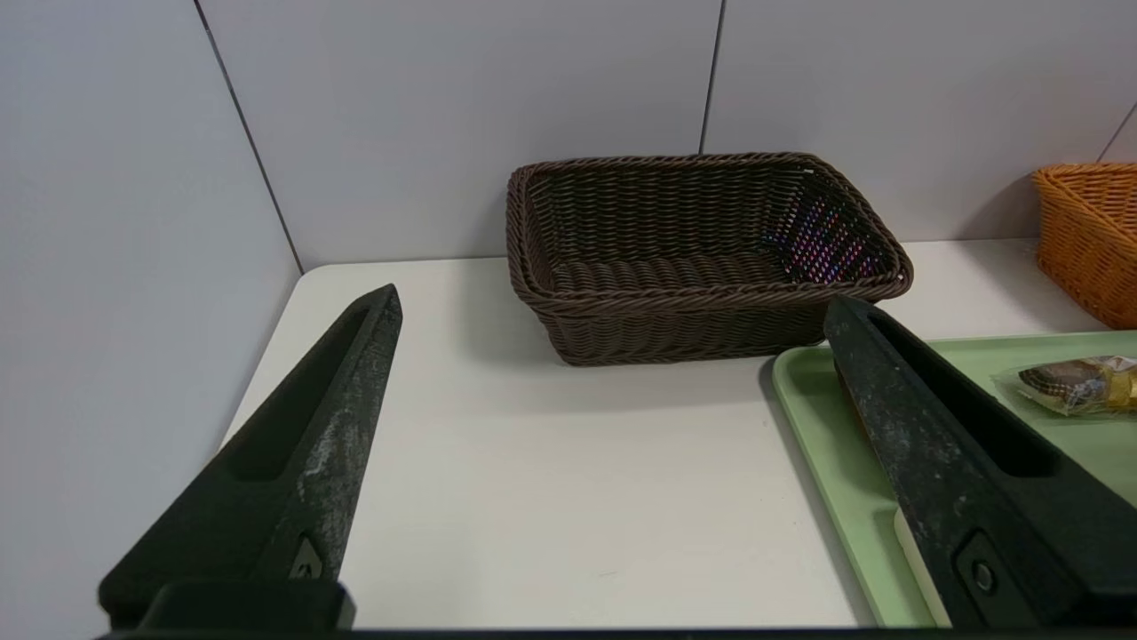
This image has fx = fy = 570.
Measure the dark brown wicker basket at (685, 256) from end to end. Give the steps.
Actual span ≈ 29.7 cm
Edge pixels: (509, 265), (901, 248)
Span in pixels = √((901 − 509)² + (265 − 248)²) = 392 px
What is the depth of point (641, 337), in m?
0.445
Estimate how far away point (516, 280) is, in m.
0.406
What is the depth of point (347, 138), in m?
0.508
